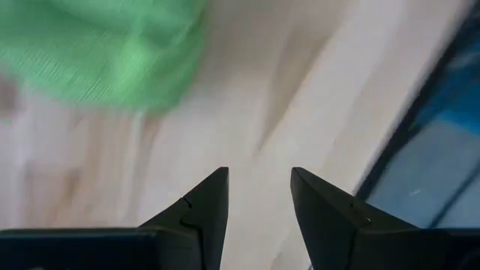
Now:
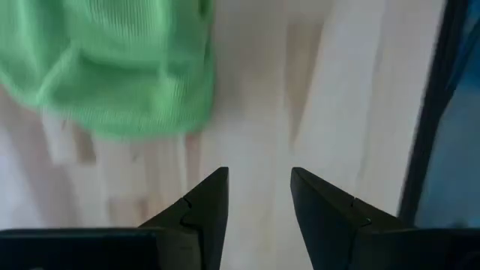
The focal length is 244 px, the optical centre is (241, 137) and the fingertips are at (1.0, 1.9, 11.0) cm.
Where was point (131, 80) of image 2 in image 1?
[90, 34]
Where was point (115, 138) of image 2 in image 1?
[52, 96]
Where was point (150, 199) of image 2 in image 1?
[84, 174]
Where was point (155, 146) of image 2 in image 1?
[105, 117]
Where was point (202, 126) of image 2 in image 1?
[165, 109]
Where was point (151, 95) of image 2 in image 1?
[112, 58]
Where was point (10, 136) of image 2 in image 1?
out of view
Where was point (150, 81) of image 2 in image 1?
[114, 40]
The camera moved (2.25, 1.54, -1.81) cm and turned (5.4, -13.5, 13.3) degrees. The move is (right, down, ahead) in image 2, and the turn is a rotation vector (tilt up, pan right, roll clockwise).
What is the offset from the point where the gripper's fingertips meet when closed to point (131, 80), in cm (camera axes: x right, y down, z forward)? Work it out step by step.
Match in image 1: (90, 34)
Lens distortion: small
With the camera's turn undone = (90, 34) rotated by (-5.4, 13.5, -13.3) degrees = (149, 96)
Disparity in x = 149 - 131 = 18 px
Pixels from centre = 149 - 241 = -92 px
Depth = (focal length · move right - pixels from centre · move ahead) / disparity = (244 · 2.25 - (-92) · (-1.81)) / 18 = (549 - 166.52) / 18 = 382.48 / 18 = 21.2 cm
Right of the camera ≈ -9.7 cm
Down from the camera ≈ -5.0 cm
From the fingertips = (right, down, depth) - fingertips = (-9.7, -5.0, 21.2) - (1.0, 1.9, 11.0) = (-10.7, -6.9, 10.2) cm
Between the fingers? no
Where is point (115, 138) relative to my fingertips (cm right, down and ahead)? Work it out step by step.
Match in image 1: (52, 96)
Lens distortion: small
With the camera's turn undone = (52, 96) rotated by (-5.4, 13.5, -13.3) degrees = (130, 155)
Disparity in y = 155 - 138 = 17 px
Pixels from centre = 155 - 137 = 18 px
Depth = (focal length · move down - pixels from centre · move ahead) / disparity = (244 · 1.54 - 18 · (-1.81)) / 17 = (375.76 - (-32.58)) / 17 = 408.34 / 17 = 24.0 cm
Right of the camera ≈ -12.5 cm
Down from the camera ≈ 0.1 cm
From the fingertips = (right, down, depth) - fingertips = (-12.5, 0.1, 24.0) - (1.0, 1.9, 11.0) = (-13.5, -1.8, 13.0) cm
Between the fingers? no
